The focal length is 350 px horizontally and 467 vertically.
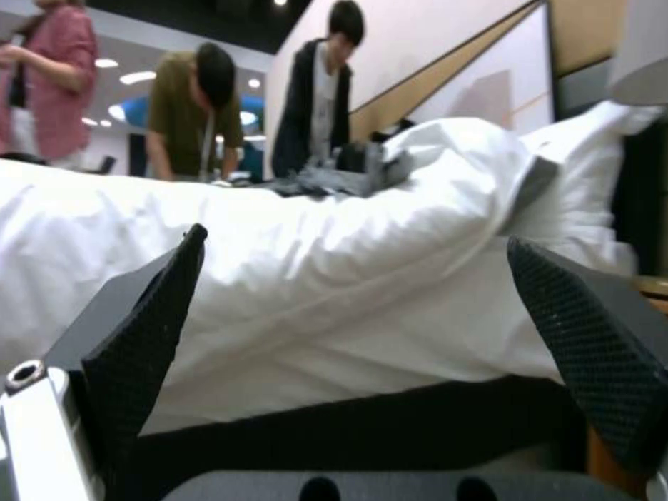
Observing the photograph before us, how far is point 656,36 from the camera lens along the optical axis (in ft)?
2.049

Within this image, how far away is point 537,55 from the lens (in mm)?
1034

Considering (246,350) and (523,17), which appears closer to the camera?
(246,350)

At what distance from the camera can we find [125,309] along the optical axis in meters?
0.084

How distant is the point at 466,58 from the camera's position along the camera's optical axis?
4.773 ft

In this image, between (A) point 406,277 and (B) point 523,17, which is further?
(B) point 523,17

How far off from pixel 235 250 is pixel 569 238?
69.9cm

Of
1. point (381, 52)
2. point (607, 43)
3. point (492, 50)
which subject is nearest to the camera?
point (607, 43)

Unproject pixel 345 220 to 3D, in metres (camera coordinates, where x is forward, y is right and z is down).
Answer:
(0.495, 0.017, -0.032)

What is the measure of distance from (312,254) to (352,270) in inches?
2.31

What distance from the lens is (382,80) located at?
6.802 feet

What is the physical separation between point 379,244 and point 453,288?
0.610ft

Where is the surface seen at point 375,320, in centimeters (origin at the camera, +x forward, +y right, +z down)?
(52.9, 6.4, 7.9)

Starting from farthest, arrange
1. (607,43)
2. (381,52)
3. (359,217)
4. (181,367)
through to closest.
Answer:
(381,52) → (607,43) → (359,217) → (181,367)

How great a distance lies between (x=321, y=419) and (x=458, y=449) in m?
0.283

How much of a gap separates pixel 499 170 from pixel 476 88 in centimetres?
72.4

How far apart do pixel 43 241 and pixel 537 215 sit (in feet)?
2.924

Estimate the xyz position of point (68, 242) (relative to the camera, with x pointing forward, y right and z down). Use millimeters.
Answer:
(363, -281, -7)

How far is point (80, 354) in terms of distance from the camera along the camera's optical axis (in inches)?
2.90

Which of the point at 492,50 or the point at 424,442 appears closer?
the point at 424,442

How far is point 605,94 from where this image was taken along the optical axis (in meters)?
0.916

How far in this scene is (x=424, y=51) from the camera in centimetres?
170.4

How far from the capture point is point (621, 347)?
0.077 meters
